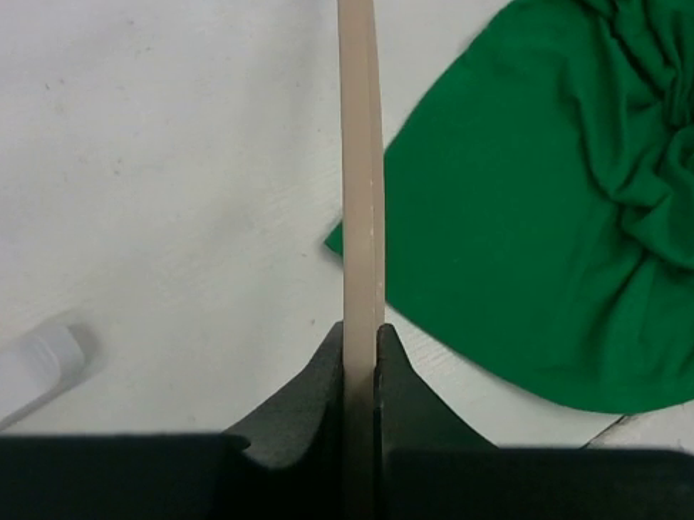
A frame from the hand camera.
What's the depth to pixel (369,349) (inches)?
4.4 in
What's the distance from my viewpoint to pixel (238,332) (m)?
0.327 m
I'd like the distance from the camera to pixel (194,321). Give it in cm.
32.3 cm
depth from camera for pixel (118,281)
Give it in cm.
31.7 cm
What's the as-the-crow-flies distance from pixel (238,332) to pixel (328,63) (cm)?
17.9 cm
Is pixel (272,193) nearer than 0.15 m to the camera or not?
no
